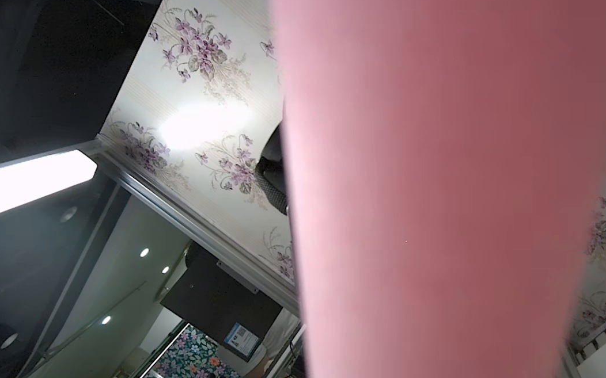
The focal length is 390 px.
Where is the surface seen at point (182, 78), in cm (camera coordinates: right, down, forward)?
(-20.2, -18.1, 75.9)

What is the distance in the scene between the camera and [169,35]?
0.74m

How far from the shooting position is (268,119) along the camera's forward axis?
0.74m

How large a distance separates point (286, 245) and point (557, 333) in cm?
73.8

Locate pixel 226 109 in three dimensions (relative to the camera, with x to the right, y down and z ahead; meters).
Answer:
(-0.129, -0.133, 0.753)

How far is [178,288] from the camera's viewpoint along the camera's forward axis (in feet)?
3.00

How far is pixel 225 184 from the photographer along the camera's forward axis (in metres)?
0.80

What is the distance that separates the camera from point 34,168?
0.68 meters

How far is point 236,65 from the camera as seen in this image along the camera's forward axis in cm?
72.3

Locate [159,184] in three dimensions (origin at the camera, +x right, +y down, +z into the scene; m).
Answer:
(-0.266, -0.006, 0.837)

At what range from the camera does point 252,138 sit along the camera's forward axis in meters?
0.76

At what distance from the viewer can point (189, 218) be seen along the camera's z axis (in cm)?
81.6

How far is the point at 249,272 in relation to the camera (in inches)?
31.82
